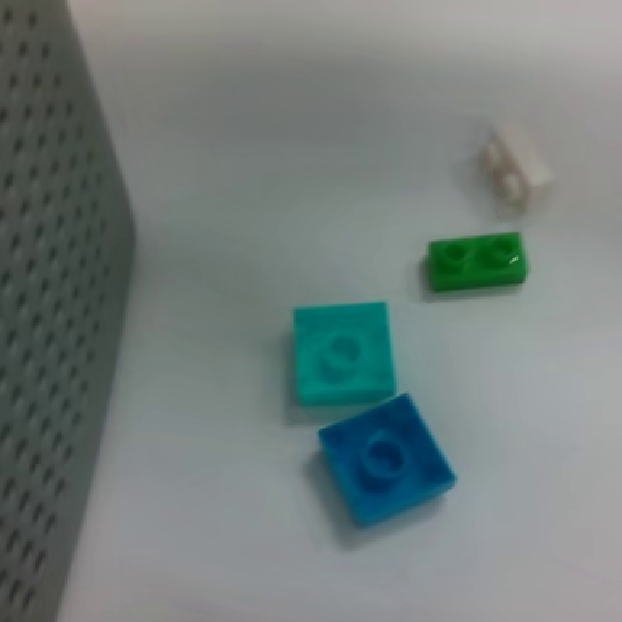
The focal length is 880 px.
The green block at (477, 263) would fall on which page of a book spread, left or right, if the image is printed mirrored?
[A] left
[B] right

A

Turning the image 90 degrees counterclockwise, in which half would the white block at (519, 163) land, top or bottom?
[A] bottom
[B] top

B

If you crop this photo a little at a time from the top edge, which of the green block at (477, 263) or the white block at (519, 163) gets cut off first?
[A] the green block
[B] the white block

B

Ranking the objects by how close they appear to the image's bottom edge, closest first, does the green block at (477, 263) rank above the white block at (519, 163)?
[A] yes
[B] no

A

